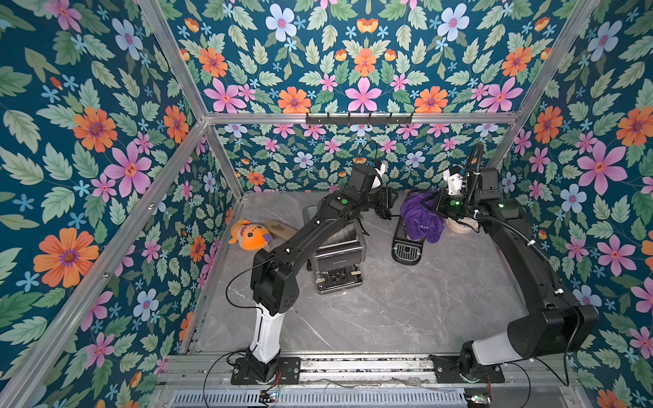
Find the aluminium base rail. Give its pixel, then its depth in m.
(529, 381), 0.689 m
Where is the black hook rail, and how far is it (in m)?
(370, 120), 0.933 m
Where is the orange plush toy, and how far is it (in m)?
(253, 237), 0.956 m
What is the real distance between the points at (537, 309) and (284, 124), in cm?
95.5
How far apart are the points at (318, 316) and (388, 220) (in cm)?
49.9
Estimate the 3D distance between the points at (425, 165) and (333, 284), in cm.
67.5
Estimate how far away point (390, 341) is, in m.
0.810
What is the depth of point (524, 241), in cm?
47.8
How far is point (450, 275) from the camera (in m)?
0.952
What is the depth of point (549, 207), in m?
0.843
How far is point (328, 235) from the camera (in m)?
0.583
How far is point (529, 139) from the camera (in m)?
0.927
